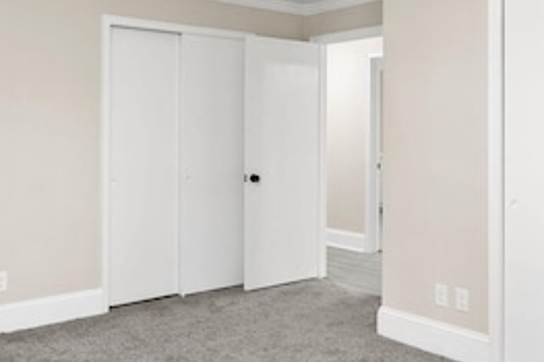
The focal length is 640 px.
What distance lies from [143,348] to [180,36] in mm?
2396

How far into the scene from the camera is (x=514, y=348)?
3513 millimetres

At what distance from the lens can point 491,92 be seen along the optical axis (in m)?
3.50

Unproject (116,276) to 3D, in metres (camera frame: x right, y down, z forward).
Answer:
(-1.14, 0.69, 4.75)

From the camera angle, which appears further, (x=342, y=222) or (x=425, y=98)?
(x=342, y=222)

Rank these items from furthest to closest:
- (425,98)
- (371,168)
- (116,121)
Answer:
(371,168) > (116,121) > (425,98)

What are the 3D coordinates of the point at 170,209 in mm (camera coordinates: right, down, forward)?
(-796, 218, 5029)

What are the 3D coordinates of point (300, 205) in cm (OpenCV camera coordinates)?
(24, 20, 554)

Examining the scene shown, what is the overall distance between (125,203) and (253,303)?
1.22m

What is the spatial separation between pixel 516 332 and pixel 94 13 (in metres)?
3.37

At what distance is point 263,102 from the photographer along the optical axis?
521 cm

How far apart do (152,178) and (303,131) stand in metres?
1.39

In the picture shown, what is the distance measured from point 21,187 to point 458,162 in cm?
276

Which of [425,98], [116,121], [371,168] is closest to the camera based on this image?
[425,98]

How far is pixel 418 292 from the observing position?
394cm

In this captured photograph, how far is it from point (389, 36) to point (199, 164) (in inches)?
75.1

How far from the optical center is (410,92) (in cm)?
392

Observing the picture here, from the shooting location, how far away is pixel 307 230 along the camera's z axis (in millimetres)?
5617

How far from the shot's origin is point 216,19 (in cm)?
515

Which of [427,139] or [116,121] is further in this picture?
[116,121]

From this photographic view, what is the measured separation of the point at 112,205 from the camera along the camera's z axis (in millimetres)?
4690

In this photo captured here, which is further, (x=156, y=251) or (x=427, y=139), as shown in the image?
(x=156, y=251)

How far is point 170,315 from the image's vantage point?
455 cm
